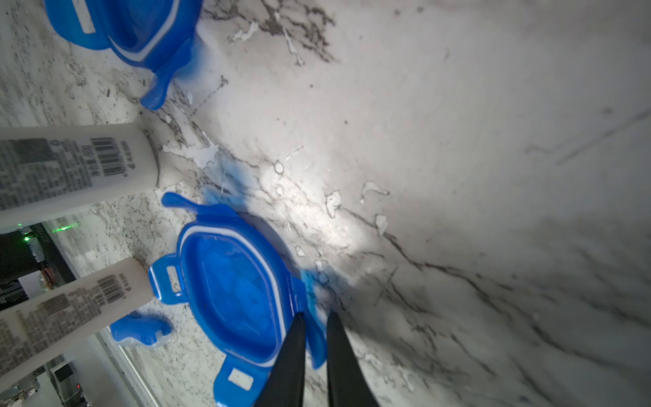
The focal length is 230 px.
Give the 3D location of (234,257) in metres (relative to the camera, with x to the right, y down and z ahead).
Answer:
(-0.044, 0.030, 0.120)

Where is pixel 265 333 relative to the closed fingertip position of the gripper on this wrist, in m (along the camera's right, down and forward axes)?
(-0.028, 0.018, 0.028)

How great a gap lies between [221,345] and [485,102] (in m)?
0.17

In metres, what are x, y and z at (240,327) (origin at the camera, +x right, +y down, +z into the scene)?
(-0.045, 0.071, 0.134)

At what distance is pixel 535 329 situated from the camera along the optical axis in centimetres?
6.4

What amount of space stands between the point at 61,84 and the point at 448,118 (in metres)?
0.28

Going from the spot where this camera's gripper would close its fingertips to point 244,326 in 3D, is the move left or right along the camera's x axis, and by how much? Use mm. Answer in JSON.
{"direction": "left", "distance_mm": 43}

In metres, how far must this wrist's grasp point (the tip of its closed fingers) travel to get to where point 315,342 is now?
0.01

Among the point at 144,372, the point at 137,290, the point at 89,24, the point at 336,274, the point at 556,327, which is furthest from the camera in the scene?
the point at 144,372

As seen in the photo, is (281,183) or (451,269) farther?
(281,183)

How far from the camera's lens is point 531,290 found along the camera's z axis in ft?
0.20

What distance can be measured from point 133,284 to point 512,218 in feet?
0.78

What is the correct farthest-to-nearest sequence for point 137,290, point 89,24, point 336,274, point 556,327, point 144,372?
point 144,372 → point 137,290 → point 89,24 → point 336,274 → point 556,327

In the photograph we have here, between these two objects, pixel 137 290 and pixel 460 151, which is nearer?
pixel 460 151

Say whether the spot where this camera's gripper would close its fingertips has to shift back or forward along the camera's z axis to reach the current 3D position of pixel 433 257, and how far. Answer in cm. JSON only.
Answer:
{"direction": "back", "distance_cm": 2.2}

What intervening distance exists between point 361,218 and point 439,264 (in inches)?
1.11

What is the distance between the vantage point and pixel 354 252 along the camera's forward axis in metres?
0.09

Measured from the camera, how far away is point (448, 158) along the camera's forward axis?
6.4cm

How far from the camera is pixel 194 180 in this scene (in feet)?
0.41

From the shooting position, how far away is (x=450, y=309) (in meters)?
0.07

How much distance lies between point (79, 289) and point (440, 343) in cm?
22.4

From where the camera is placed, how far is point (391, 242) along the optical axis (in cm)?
7.8

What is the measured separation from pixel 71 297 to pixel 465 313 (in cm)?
23.0

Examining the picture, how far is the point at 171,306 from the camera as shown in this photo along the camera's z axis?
7.19 inches

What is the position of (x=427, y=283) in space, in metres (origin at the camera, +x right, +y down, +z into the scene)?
(0.037, 0.027, 0.076)

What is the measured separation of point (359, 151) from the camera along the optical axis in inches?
2.99

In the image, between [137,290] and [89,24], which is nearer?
[89,24]
